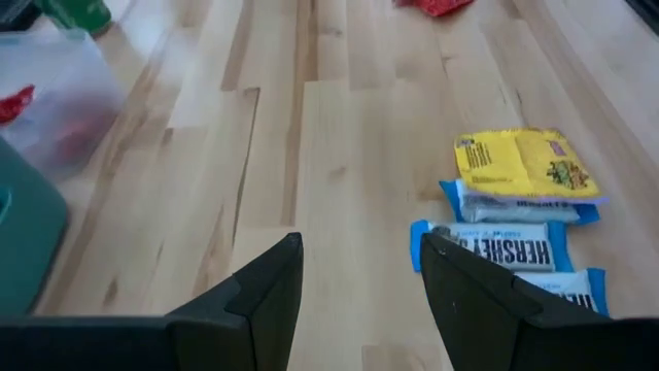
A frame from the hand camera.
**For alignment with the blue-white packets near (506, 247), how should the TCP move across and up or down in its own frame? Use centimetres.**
9.4 centimetres right, 4.6 centimetres down.

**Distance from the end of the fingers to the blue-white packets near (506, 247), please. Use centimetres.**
Approx. 13.1 centimetres.

